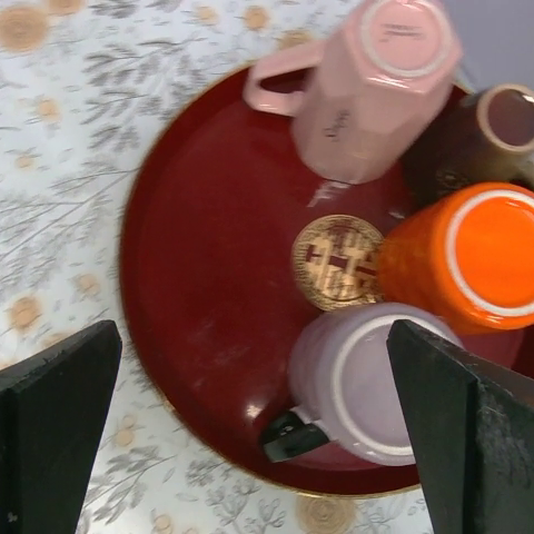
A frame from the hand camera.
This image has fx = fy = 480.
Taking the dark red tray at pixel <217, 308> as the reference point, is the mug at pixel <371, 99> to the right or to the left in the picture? Right
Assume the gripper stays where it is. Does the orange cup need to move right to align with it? No
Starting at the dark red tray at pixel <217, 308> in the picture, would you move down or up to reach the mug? Up
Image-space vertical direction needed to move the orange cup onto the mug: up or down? Up
